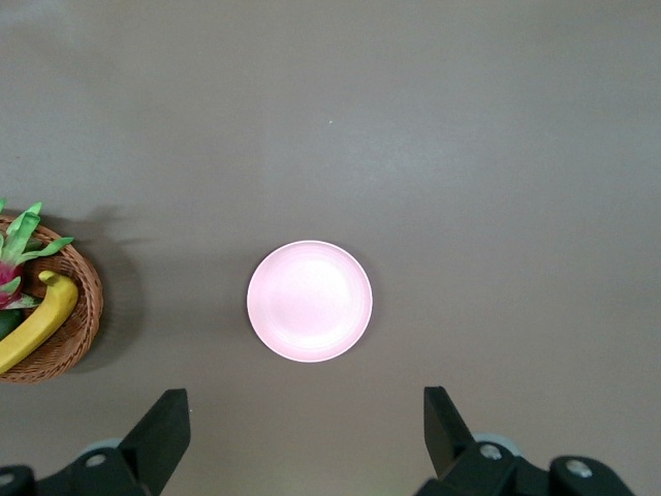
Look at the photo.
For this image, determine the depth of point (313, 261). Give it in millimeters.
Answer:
638 mm
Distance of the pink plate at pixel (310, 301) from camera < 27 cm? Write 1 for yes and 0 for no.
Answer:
0
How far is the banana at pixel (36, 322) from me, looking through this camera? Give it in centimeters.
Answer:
58.4 cm
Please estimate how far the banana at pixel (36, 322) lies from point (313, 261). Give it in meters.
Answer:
0.419 m
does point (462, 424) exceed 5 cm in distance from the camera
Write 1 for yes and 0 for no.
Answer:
1
